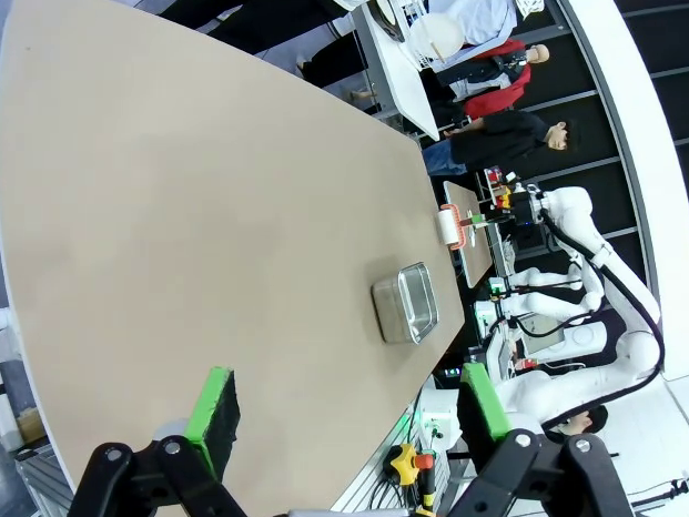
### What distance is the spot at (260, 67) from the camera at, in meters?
Approximately 0.520 m.

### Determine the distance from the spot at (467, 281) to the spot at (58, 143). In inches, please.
The distance is about 78.3 in.

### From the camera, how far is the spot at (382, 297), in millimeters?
Somewhere near 646 mm.

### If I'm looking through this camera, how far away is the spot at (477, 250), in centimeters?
Depth: 249.0 cm.

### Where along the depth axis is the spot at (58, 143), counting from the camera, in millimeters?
Depth: 242 mm.

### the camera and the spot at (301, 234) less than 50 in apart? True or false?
true

